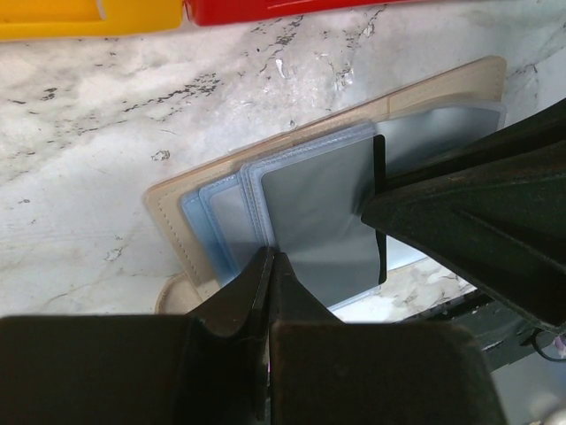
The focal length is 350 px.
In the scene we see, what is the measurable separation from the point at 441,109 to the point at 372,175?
4.3 cm

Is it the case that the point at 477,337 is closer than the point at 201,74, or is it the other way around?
the point at 201,74

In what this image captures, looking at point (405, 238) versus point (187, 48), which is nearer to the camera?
point (187, 48)

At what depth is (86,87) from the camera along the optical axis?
0.101 m

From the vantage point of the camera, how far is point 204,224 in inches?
5.44

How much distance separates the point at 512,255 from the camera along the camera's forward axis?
12.2 centimetres

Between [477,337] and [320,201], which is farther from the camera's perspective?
[477,337]

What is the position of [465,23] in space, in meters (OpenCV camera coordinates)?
(0.073, -0.079, 0.139)

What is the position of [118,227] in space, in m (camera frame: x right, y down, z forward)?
(-0.062, 0.004, 0.127)

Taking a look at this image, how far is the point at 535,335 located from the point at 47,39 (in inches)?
17.33

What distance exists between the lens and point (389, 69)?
13.7 cm

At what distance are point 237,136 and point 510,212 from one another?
0.320ft

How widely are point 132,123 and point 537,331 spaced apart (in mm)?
411

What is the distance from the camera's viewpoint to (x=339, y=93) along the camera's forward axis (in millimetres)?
134

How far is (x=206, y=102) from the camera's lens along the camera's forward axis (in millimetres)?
117

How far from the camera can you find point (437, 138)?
0.163 meters

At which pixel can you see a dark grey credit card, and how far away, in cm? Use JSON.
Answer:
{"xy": [325, 220], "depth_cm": 15.6}

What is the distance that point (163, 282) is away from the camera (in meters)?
0.148
